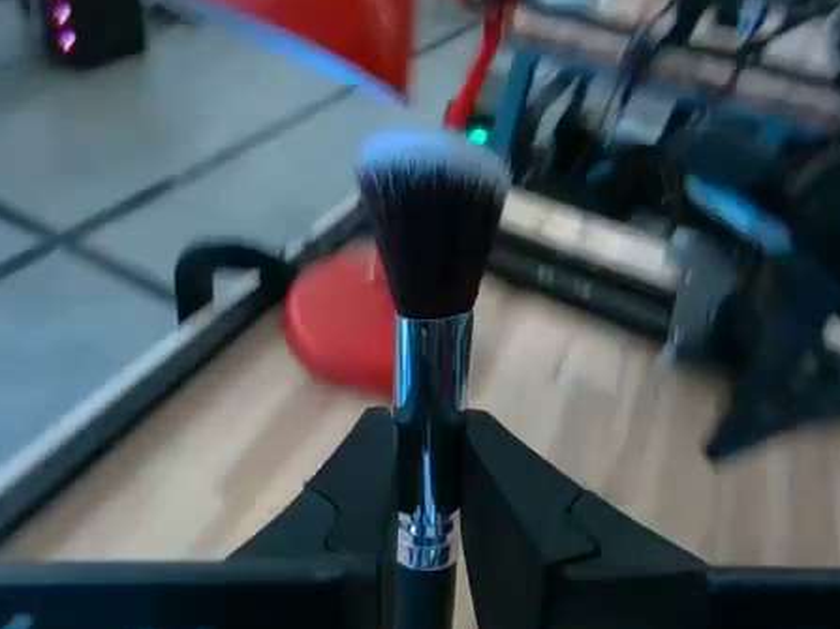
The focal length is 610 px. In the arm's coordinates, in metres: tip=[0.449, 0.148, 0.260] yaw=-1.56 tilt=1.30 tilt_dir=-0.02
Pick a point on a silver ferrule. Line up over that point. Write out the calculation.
Silver ferrule: pixel (423, 487)
Spot straight below the gripper: (437, 443)
Gap right in the image ≈ -0.003 m
Gap up in the image ≈ -0.010 m
Image right, in the arm's axes = (cos(yaw), sin(yaw)) = (cos(-1.56), sin(-1.56)) = (0.011, -1.000)
Image up, in the arm's axes = (-sin(yaw), cos(yaw)) = (1.000, 0.011)
Move = gap right · image right + gap up · image up = -0.003 · (0.011, -1.000) + (-0.010) · (1.000, 0.011) = (-0.010, 0.003) m
Goal = tip + move = (0.449, 0.148) + (-0.010, 0.003) = (0.439, 0.151) m
Length of the move = √((-0.010)² + 0.003²) = 0.010 m
Lined up before moving (within 0.02 m)? 0.010 < 0.02, so yes
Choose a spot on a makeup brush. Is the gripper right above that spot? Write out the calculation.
Makeup brush: pixel (427, 333)
Spot straight below the gripper: (437, 443)
Gap right in the image ≈ -0.006 m
Gap up in the image ≈ 0.000 m
Image right, in the arm's axes = (cos(yaw), sin(yaw)) = (cos(-1.56), sin(-1.56)) = (0.011, -1.000)
Image up, in the arm's axes = (-sin(yaw), cos(yaw)) = (1.000, 0.011)
Move = gap right · image right + gap up · image up = -0.006 · (0.011, -1.000) + 0.000 · (1.000, 0.011) = (0.000, 0.006) m
Goal = tip + move = (0.449, 0.148) + (0.000, 0.006) = (0.449, 0.154) m
Length of the move = √(0.000² + 0.006²) = 0.006 m
Lined up (within 0.02 m)? 0.006 < 0.02, so yes
